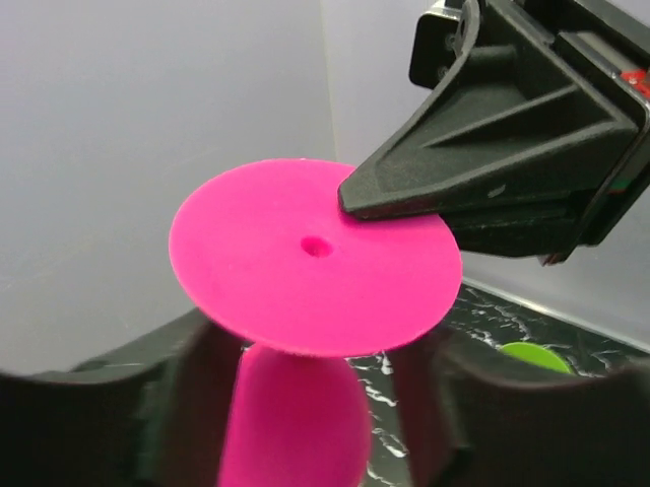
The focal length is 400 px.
What distance separates point [607, 146] from point [76, 196]?
[a] 102.0 centimetres
[b] 55.3 centimetres
[b] 55.3 centimetres
Who's farther from the camera here, point [433, 439] or point [388, 409]?
[a] point [388, 409]
[b] point [433, 439]
[a] point [388, 409]
Please verify whether the lens is less than 8.6 centimetres from point [547, 62].
[a] No
[b] Yes
[a] No
What is the true 3D distance from point [388, 409] to point [95, 128]?
[a] 55.1 centimetres
[b] 29.0 centimetres
[c] 8.0 centimetres
[d] 15.2 centimetres
[a] 55.1 centimetres
